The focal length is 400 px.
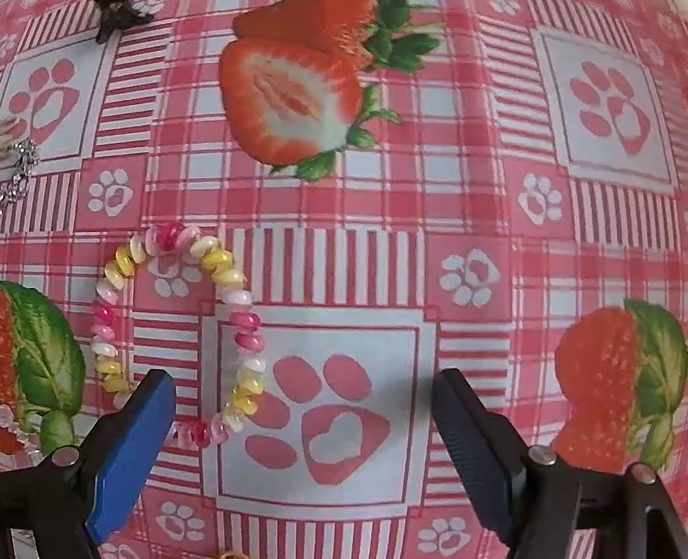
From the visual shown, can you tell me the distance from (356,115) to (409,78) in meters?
0.026

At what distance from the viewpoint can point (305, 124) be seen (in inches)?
4.99

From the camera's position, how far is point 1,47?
12.6 cm

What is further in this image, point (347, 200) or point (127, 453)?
point (347, 200)

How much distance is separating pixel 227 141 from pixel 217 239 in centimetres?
3.6

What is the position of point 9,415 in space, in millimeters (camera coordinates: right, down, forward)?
(-137, 59, 114)

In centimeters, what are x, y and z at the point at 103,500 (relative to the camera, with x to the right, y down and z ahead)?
(-4.5, 4.4, 5.7)

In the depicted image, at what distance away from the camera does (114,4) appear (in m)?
0.113

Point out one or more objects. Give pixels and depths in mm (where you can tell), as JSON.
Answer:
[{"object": "pink-and-yellow bead bracelet", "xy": [177, 323]}, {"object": "strawberry tablecloth", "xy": [440, 220], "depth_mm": 126}]

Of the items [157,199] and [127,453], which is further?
[157,199]

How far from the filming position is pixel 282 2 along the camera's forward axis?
13.0cm

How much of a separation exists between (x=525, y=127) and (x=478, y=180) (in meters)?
0.032

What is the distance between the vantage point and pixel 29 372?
0.389 ft

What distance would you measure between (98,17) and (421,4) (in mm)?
147

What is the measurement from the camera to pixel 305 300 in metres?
0.123

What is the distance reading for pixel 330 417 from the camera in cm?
12.1

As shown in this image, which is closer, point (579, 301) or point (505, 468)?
point (505, 468)

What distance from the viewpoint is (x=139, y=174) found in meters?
0.125
